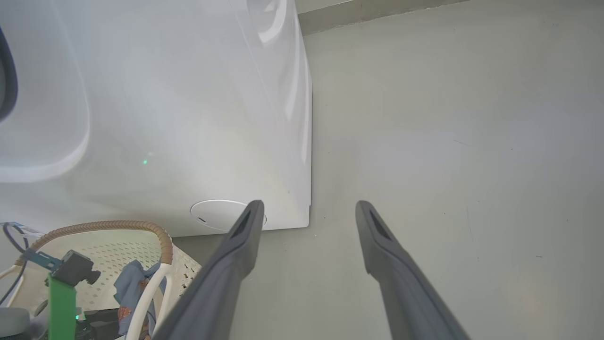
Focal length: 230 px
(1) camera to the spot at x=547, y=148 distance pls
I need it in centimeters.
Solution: 35.8
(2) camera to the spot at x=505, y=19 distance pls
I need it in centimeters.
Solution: 59.4
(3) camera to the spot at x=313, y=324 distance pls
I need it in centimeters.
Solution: 28.9
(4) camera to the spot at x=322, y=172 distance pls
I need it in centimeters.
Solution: 43.9
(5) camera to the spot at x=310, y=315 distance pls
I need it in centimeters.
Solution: 29.5
